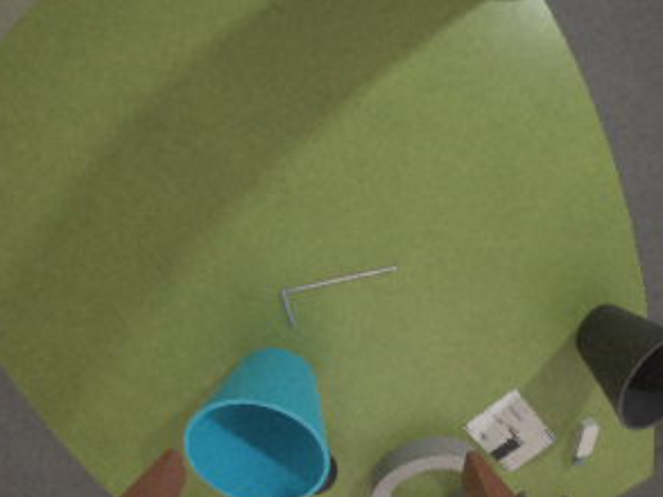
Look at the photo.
What distance separates the hex key located at <326, 283> from the camera in centimeters?

26.1 centimetres.

What distance separates the cup located at <261, 437> from the camera in centimeters?

26.6 centimetres.

What distance separates the card located at <510, 432> from the camera in centimeters?

29.1 centimetres.

